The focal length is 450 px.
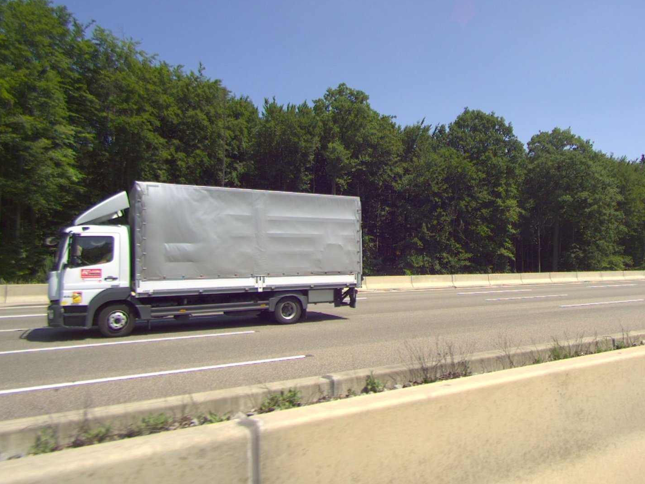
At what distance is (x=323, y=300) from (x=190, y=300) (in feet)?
12.1

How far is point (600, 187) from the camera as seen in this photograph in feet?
197

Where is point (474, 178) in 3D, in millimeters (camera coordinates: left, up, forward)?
(-21046, 8479, 60591)

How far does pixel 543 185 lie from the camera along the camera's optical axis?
69021 mm

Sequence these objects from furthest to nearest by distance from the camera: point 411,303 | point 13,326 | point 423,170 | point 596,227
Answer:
point 596,227 → point 423,170 → point 411,303 → point 13,326

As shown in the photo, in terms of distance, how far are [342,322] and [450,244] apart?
5070cm

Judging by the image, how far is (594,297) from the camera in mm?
18482

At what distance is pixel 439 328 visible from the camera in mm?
10604

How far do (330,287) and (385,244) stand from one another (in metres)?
2.25

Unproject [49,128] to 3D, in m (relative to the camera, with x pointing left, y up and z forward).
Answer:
(24.51, 9.86, 42.48)

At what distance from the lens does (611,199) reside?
66.1 meters

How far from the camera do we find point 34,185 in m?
40.2

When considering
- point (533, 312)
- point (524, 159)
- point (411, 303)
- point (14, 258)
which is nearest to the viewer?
point (533, 312)

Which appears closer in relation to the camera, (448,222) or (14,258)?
(14,258)

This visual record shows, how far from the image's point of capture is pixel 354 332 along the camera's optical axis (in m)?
10.2

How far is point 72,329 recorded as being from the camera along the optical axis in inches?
444

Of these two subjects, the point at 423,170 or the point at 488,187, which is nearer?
the point at 423,170

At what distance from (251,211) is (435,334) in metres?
5.68

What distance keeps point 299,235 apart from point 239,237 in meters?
1.71

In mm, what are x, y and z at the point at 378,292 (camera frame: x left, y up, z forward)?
(-1783, -1539, 14073)

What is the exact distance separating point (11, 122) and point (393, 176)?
157 ft

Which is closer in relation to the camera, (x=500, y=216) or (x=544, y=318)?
(x=544, y=318)

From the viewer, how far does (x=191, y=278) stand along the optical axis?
11.5 m
